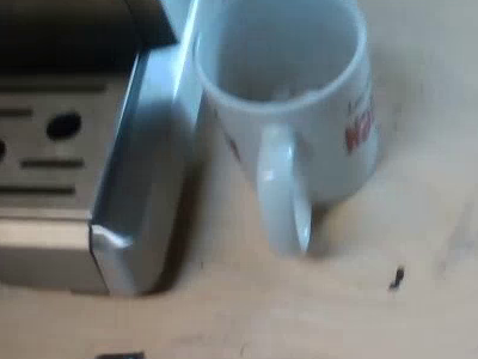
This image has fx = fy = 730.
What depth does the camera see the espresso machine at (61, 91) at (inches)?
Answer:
15.5 inches
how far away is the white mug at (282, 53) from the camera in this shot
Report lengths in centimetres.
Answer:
38.5 centimetres
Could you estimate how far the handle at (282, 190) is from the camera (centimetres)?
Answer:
32.3 centimetres
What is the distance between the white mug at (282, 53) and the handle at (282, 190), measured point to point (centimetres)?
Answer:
9.8 centimetres
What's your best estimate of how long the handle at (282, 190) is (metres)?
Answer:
0.063 metres
